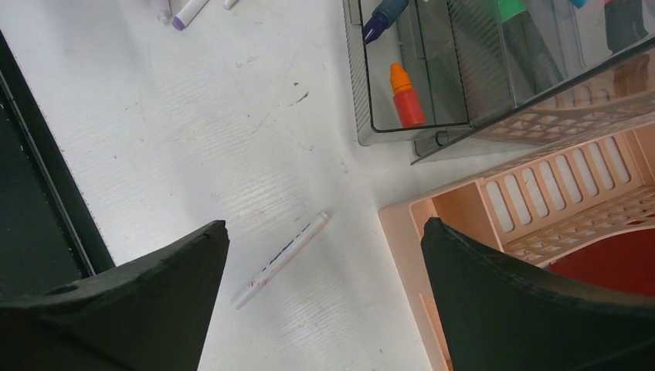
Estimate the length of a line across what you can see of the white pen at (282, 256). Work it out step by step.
Physical span ~ 12.3 cm
Edges: (233, 306), (326, 214)
Span in pixels = sqrt((326 - 233)**2 + (306 - 214)**2) = 131 px
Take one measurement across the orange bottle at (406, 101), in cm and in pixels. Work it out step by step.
Physical span ~ 5.9 cm
Edges: (394, 63), (415, 126)
Span in pixels = sqrt((415 - 394)**2 + (126 - 63)**2) = 66 px
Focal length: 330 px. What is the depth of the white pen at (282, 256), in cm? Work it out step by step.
Depth = focal length * physical span / span in pixels = 330 * 12.3 / 131 = 31.0 cm
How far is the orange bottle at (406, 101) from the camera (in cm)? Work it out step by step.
Depth = focal length * physical span / span in pixels = 330 * 5.9 / 66 = 29.5 cm
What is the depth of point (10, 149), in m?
0.310
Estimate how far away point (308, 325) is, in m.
0.324
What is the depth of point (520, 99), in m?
0.210
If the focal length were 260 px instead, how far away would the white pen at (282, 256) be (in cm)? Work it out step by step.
Depth = focal length * physical span / span in pixels = 260 * 12.3 / 131 = 24.4 cm
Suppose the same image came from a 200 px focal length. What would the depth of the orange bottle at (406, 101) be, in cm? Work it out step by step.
Depth = focal length * physical span / span in pixels = 200 * 5.9 / 66 = 17.9 cm
